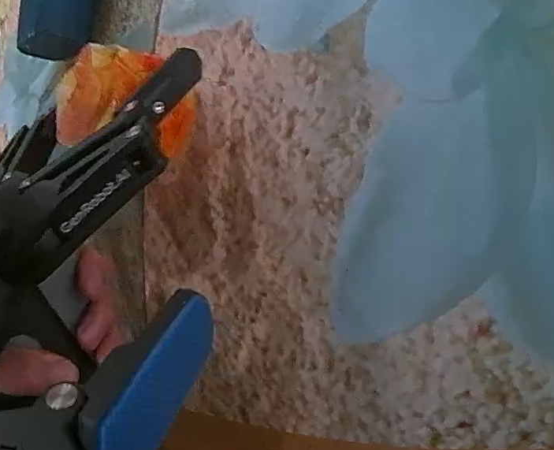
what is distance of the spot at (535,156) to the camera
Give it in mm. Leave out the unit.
163
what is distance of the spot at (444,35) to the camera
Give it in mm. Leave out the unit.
185
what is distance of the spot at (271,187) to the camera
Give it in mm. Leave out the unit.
232
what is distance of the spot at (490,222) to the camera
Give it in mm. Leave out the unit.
173
